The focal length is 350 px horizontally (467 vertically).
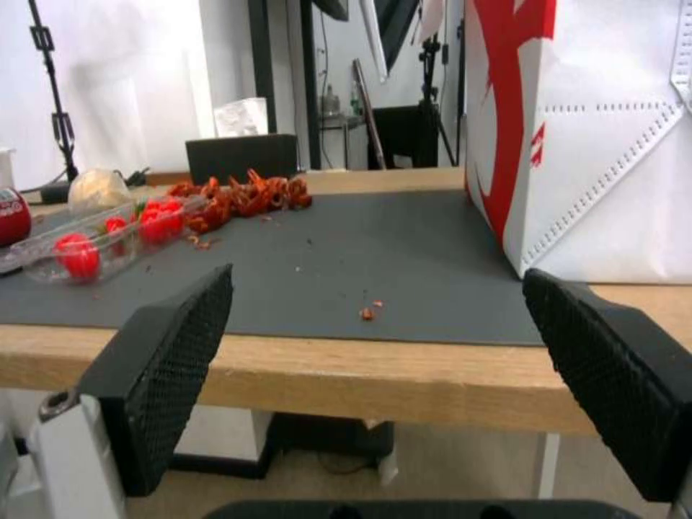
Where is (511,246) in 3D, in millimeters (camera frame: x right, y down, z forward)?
(136, -9, 292)

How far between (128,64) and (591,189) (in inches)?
40.22

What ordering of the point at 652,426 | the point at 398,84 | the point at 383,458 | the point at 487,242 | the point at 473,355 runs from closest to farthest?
the point at 652,426 < the point at 473,355 < the point at 487,242 < the point at 383,458 < the point at 398,84

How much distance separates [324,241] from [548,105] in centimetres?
23.6

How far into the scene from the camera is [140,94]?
0.871m

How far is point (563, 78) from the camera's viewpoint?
0.789 ft

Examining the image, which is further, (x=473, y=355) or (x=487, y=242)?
(x=487, y=242)

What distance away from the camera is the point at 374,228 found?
430 mm

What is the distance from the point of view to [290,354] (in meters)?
0.222

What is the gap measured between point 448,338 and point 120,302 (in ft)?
0.905

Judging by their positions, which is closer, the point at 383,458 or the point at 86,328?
the point at 86,328

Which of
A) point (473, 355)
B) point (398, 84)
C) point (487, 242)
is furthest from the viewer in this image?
point (398, 84)

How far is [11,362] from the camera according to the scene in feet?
0.839

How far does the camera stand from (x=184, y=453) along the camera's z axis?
1.204m

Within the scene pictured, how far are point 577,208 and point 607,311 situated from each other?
19.8 cm

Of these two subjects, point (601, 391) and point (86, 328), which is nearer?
point (601, 391)

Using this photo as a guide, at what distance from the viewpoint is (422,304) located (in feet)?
0.850

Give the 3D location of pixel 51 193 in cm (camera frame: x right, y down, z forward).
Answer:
(-64.4, -10.8, 74.8)

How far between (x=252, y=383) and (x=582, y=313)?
0.586 ft

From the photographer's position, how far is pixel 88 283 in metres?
0.343

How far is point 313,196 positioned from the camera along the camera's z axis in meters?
0.619

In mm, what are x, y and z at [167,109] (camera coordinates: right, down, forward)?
(-449, -279, 858)

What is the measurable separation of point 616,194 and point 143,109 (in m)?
0.984
